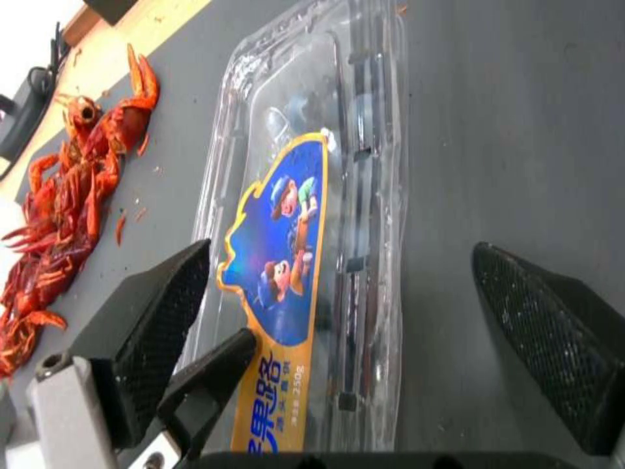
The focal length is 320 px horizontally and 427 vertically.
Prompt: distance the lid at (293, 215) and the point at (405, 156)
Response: 5.8 cm

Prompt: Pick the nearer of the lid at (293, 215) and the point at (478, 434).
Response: the point at (478, 434)

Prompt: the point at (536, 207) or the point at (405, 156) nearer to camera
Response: the point at (536, 207)

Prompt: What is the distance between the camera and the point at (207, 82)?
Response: 27.3 cm

